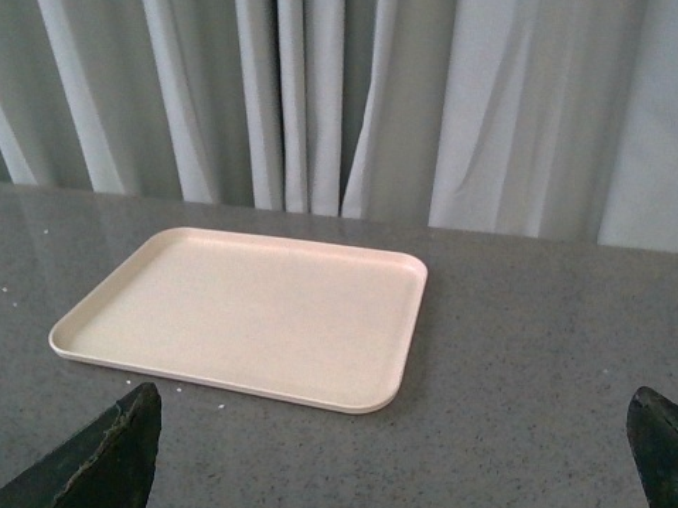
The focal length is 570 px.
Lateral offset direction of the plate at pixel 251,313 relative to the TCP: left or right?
Left, no doubt.
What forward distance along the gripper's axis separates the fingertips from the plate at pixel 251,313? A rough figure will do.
Close to 14 inches.
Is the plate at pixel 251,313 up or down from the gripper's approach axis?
Shift down.
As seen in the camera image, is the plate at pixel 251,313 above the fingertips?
Yes.
